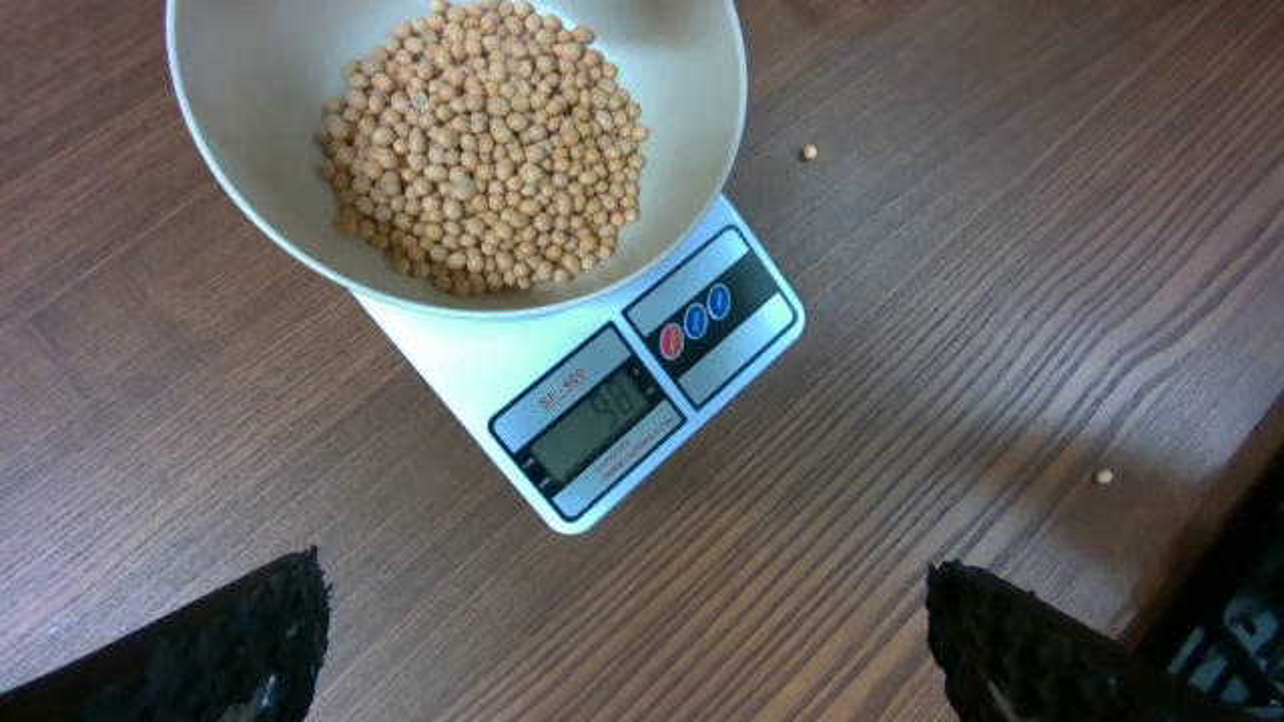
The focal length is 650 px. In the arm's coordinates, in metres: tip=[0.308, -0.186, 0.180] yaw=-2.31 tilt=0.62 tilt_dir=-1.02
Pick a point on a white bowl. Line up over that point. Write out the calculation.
White bowl: pixel (261, 51)
Where the gripper would land: (556, 503)
Gap right in the picture ~ -0.102 m
Gap up in the picture ~ 0.148 m
Picture right, in the arm's axes = (cos(yaw), sin(yaw)) = (cos(-2.31), sin(-2.31)) = (-0.674, -0.739)
Picture up, in the arm's axes = (-sin(yaw), cos(yaw)) = (0.739, -0.674)
Move = gap right * picture right + gap up * picture up = -0.102 * (-0.674, -0.739) + 0.148 * (0.739, -0.674) = (0.178, -0.024) m
Goal = tip + move = (0.308, -0.186) + (0.178, -0.024) = (0.486, -0.210) m
Length of the move = sqrt(0.178**2 + (-0.024)**2) = 0.180 m
Lined up to begin with (within 0.02 m)? 0.180 >= 0.02, so no
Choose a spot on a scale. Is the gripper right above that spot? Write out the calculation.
Scale: pixel (582, 388)
Where the gripper would land: (556, 503)
Gap right in the picture ~ 0.009 m
Gap up in the picture ~ 0.048 m
Picture right, in the arm's axes = (cos(yaw), sin(yaw)) = (cos(-2.31), sin(-2.31)) = (-0.674, -0.739)
Picture up, in the arm's axes = (-sin(yaw), cos(yaw)) = (0.739, -0.674)
Move = gap right * picture right + gap up * picture up = 0.009 * (-0.674, -0.739) + 0.048 * (0.739, -0.674) = (0.029, -0.039) m
Goal = tip + move = (0.308, -0.186) + (0.029, -0.039) = (0.337, -0.225) m
Length of the move = sqrt(0.029**2 + (-0.039)**2) = 0.049 m
Lined up (within 0.02 m)? 0.049 >= 0.02, so no
